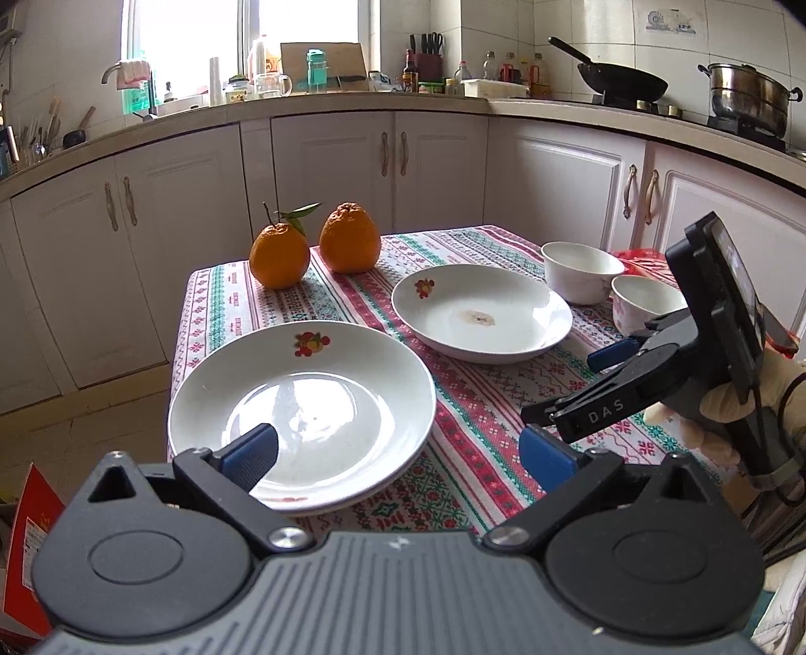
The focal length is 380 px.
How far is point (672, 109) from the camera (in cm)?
62.1
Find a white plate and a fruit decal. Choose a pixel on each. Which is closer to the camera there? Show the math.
White plate: at (482, 315), depth ≈ 40.0 cm
Fruit decal: at (309, 342), depth ≈ 30.6 cm
Depths: 30.6 < 40.0
Answer: fruit decal
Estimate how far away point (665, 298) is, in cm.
36.4
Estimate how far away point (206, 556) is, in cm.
5.0
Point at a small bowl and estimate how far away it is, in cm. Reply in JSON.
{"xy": [580, 273], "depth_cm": 38.3}
